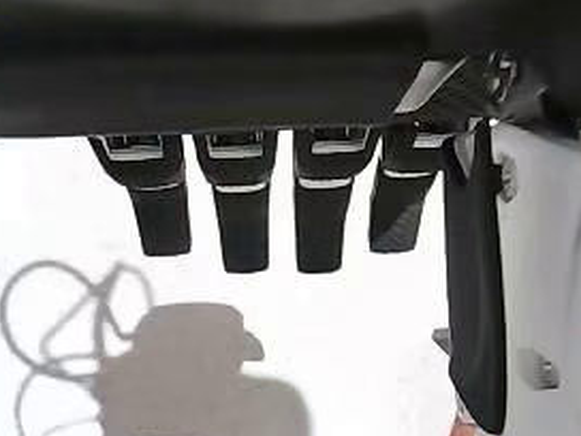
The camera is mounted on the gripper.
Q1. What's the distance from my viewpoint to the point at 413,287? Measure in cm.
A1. Estimated at 60 centimetres.

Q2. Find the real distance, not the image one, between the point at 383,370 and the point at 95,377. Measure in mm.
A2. About 234 millimetres apart.

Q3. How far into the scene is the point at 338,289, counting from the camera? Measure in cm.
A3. It's 59 centimetres away.

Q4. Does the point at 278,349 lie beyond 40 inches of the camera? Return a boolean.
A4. false

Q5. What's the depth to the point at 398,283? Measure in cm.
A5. Around 60 centimetres.

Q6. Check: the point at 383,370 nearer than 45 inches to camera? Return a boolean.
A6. true

